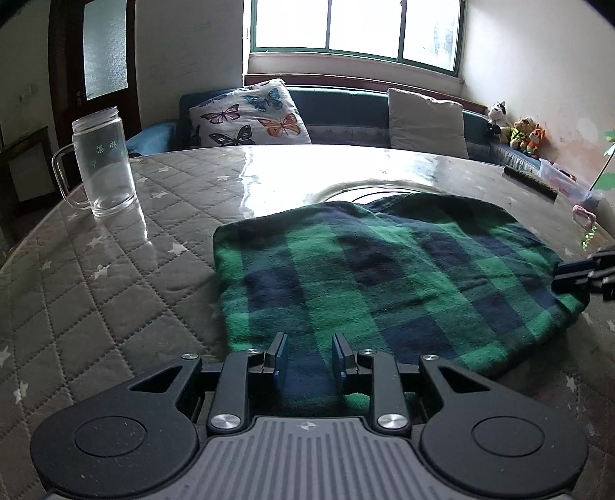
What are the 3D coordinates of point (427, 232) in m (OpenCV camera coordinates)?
(0.116, -0.039, 0.270)

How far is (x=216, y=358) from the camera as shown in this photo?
0.184m

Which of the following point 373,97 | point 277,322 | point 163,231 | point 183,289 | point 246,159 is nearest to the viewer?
point 277,322

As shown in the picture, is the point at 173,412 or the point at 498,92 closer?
the point at 173,412

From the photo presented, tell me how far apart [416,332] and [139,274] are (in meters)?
0.248

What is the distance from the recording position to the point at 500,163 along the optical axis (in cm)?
174.9

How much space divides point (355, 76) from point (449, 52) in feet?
3.833

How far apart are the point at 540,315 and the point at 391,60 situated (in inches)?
117.22

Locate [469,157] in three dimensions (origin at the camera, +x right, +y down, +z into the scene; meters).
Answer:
(1.163, -0.832, 1.764)

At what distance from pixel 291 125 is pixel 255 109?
0.233 metres

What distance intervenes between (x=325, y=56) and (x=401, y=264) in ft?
8.683

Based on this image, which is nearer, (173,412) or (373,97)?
(173,412)

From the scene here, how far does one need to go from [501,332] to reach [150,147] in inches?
61.58

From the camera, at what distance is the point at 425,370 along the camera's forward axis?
9.0 cm

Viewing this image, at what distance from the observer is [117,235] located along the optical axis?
294 millimetres

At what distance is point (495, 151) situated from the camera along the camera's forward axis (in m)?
1.783

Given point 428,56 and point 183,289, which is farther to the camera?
point 428,56

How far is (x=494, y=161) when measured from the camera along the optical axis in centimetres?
180.6

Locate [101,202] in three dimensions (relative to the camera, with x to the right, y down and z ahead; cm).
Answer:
(-30.0, -9.9, 32.2)

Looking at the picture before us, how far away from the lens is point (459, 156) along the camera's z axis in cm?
174.4

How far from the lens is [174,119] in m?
1.623

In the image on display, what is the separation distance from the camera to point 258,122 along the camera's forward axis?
1.442 meters

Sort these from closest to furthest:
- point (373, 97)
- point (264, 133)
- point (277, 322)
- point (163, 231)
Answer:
point (277, 322) < point (163, 231) < point (264, 133) < point (373, 97)
